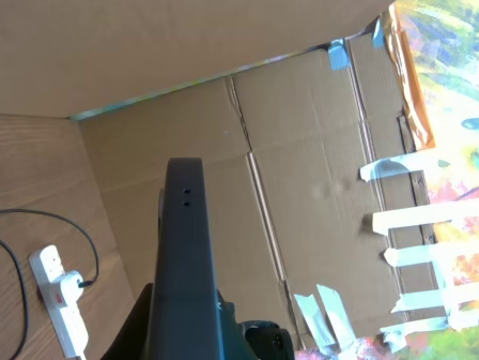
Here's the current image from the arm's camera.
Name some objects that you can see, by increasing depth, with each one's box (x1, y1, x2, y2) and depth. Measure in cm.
brown cardboard panel: [351, 35, 444, 319], 87.4 cm
brown cardboard panel: [234, 50, 403, 335], 90.8 cm
brown cardboard panel: [80, 79, 248, 191], 97.1 cm

